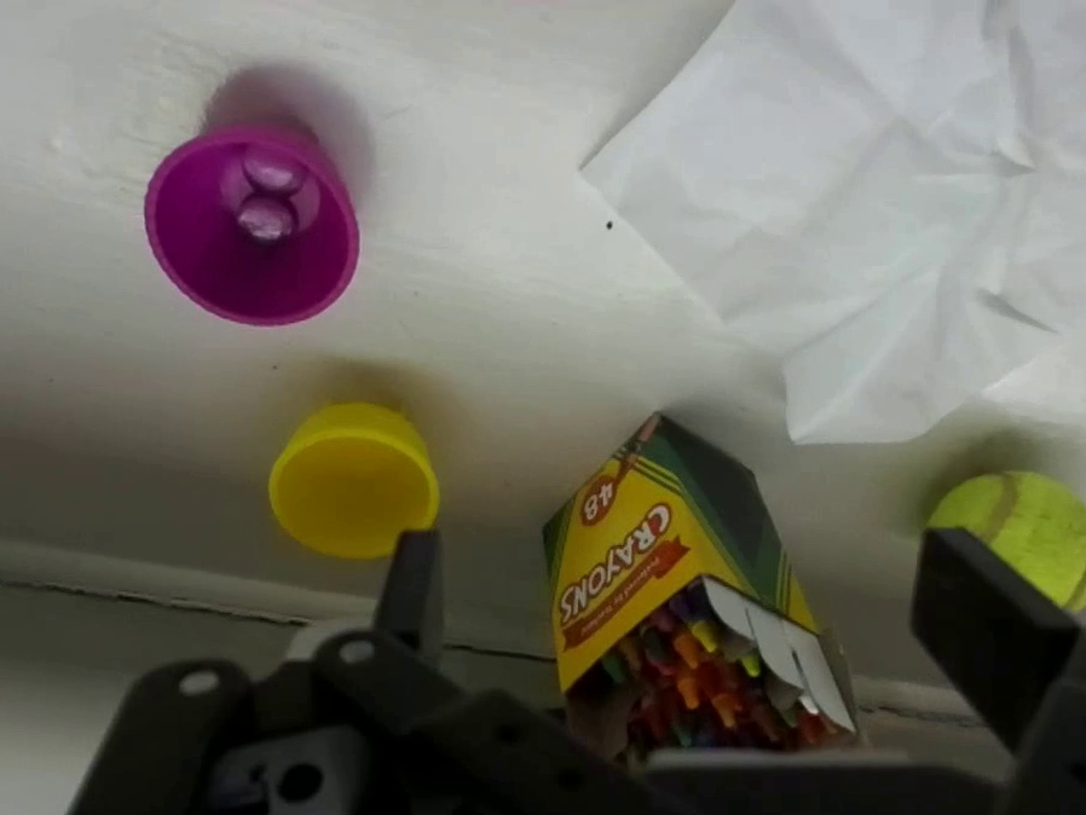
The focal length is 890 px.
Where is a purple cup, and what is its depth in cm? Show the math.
Pixel: (244, 267)
Opposite edges: (164, 271), (344, 181)
Size in pixels = sqrt((344 - 164)^2 + (271 - 181)^2) = 201 px
Real size: about 5.8 cm
Depth = focal length * real size / size in pixels = 890 * 5.8 / 201 = 25.7 cm
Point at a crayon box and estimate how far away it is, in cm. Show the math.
Pixel: (631, 543)
Opposite edges: (551, 605), (792, 573)
Size in pixels = sqrt((792 - 551)^2 + (605 - 573)^2) = 243 px
Real size: about 8.6 cm
Depth = focal length * real size / size in pixels = 890 * 8.6 / 243 = 31.5 cm
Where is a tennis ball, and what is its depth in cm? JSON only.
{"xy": [1021, 531], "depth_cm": 31.8}
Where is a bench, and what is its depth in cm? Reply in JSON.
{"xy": [473, 292], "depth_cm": 29.7}
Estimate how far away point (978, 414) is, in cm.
34.0
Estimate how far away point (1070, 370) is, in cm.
32.9
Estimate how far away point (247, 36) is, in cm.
24.6
